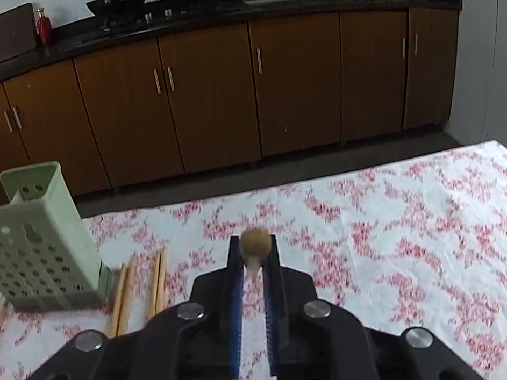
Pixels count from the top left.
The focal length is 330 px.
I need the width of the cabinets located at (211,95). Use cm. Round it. About 37 cm.
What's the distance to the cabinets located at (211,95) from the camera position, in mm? About 1389 mm.
